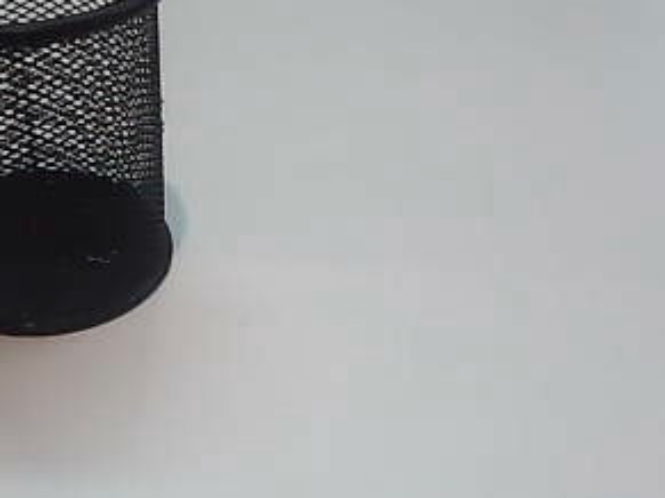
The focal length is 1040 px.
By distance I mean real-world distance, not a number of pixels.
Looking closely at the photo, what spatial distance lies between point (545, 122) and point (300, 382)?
0.186 m

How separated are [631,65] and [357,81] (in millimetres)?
123

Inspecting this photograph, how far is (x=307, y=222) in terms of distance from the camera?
362 millimetres

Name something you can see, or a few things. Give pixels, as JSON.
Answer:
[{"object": "black mesh holder", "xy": [14, 119]}]

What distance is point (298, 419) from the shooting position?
285 mm

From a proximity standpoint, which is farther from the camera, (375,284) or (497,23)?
(497,23)

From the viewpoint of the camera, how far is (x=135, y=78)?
281mm

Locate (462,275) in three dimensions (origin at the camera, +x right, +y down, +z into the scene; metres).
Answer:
(0.042, 0.009, 0.345)

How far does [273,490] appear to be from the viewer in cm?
26.5

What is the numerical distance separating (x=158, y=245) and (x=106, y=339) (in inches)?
1.53

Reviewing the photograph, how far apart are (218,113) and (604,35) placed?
0.193 m

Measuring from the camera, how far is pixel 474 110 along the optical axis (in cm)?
43.5

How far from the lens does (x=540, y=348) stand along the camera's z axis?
31.8cm

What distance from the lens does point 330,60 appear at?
1.518 feet

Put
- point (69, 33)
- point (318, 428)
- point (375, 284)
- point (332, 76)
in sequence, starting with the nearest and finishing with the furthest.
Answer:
point (69, 33) < point (318, 428) < point (375, 284) < point (332, 76)

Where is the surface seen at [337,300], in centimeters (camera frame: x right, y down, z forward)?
(0.1, 1.6, 32.8)

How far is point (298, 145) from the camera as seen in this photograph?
40.3cm

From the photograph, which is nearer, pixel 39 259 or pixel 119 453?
pixel 119 453
